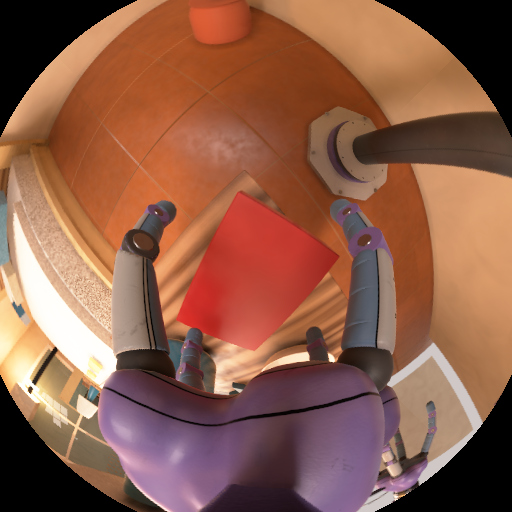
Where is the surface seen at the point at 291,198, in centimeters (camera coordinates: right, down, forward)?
(18.0, -29.2, 81.8)

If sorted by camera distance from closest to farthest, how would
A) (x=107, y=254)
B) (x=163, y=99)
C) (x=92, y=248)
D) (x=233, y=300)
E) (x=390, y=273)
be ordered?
(x=390, y=273) < (x=233, y=300) < (x=163, y=99) < (x=92, y=248) < (x=107, y=254)

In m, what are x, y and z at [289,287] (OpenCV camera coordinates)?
(0.044, 0.042, 0.219)

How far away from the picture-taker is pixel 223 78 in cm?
52.8

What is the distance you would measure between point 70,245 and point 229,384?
1.230 meters

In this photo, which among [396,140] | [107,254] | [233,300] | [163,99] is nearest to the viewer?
[233,300]

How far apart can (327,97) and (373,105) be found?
0.332 metres

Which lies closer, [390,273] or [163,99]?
[390,273]

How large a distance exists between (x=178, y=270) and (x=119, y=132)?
109.3 centimetres

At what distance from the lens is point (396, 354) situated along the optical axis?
1666 millimetres

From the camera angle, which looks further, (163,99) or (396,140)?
(163,99)

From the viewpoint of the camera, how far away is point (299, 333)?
32.9 cm

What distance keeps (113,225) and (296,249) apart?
1190 mm

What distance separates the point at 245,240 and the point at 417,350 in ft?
12.894

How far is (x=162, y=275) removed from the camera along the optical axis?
10.45 inches

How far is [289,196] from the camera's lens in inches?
32.05

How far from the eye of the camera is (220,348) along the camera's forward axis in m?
0.346

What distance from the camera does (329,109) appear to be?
0.607 metres

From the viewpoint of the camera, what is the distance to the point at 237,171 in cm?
75.8

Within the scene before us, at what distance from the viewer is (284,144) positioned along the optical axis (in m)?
0.704

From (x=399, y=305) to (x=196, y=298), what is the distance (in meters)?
1.816

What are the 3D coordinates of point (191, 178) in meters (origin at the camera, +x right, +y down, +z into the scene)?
(-0.328, -0.394, 0.761)

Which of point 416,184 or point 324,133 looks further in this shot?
point 416,184
